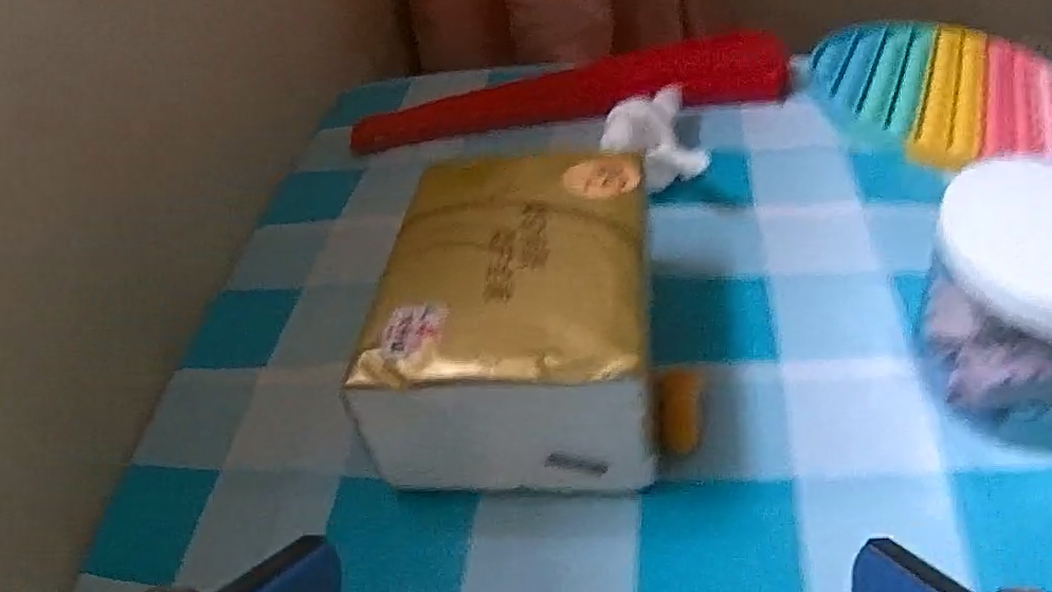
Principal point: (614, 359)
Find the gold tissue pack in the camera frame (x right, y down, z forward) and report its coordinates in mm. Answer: (-27, -21, 259)
